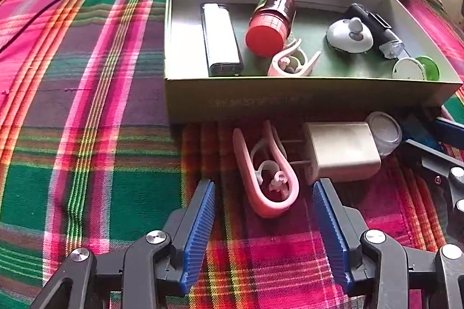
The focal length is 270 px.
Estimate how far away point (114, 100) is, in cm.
14.5
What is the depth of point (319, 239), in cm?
12.3
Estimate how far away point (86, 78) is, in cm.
15.0
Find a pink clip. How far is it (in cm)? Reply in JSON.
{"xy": [286, 181], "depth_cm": 12.2}
